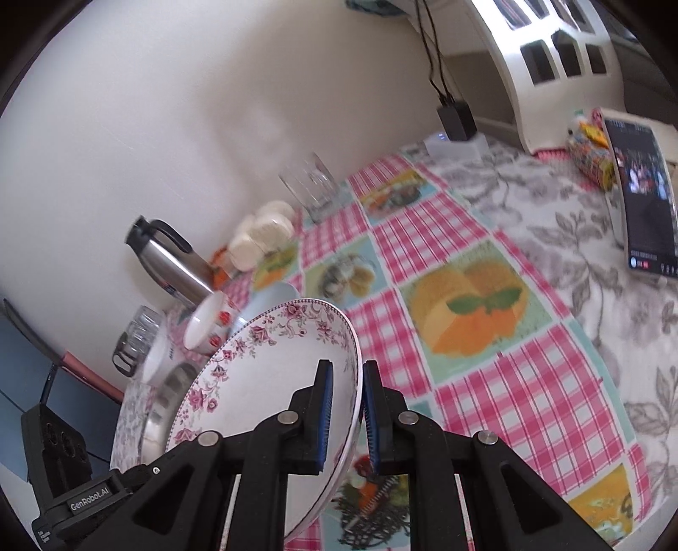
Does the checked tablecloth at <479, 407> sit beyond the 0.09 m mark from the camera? Yes.
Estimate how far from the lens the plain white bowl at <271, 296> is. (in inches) It's roughly 12.6 in from the lens.
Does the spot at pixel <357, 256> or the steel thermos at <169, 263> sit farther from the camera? The steel thermos at <169, 263> is further.
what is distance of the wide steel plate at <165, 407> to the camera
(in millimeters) 321 mm.
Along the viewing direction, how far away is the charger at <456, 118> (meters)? About 0.302 m from the camera.
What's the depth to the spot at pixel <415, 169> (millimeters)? Looks like 407 mm.
